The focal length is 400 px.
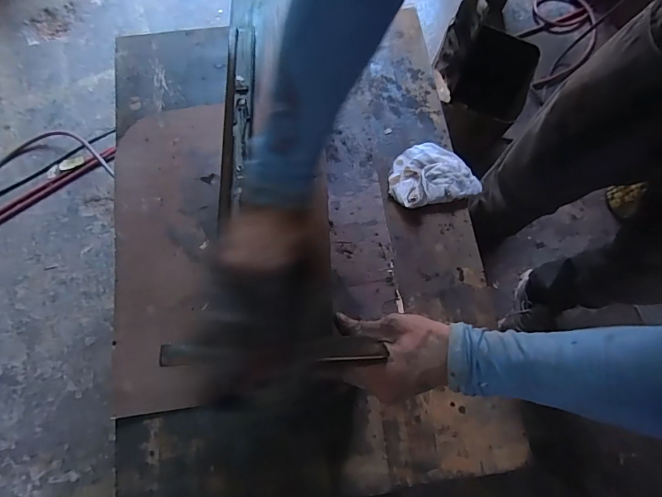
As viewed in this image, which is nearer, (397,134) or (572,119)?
(572,119)

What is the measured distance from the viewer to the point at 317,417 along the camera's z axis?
2.145 feet

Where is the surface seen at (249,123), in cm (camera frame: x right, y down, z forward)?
(-9.6, -14.8, 46.6)

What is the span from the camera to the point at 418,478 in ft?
2.030

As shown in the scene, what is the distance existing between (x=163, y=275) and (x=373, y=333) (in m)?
0.445

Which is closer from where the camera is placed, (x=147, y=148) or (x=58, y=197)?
(x=147, y=148)

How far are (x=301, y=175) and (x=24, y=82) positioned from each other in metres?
1.444

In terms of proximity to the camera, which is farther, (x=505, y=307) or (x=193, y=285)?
(x=505, y=307)

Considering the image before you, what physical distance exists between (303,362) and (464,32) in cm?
83.4

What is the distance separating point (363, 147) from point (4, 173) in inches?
45.19

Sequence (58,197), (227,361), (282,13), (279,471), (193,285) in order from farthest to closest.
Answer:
(58,197), (193,285), (279,471), (282,13), (227,361)

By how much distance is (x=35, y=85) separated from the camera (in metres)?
1.291

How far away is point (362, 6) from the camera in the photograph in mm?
300

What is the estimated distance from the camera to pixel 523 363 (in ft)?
1.141

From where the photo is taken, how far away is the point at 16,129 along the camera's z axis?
4.109 feet

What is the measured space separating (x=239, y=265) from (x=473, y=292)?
19.31 inches

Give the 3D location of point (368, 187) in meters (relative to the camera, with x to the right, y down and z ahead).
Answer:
(0.070, -0.115, 0.740)

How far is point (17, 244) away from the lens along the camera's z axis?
1.156 metres

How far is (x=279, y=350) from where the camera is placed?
1.110 feet

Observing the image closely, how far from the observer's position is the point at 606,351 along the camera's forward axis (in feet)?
1.064

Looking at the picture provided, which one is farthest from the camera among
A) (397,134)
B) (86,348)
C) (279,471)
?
(86,348)

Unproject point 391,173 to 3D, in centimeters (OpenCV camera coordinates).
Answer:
(11.5, -14.2, 74.7)

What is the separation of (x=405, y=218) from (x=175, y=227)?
1.382 ft
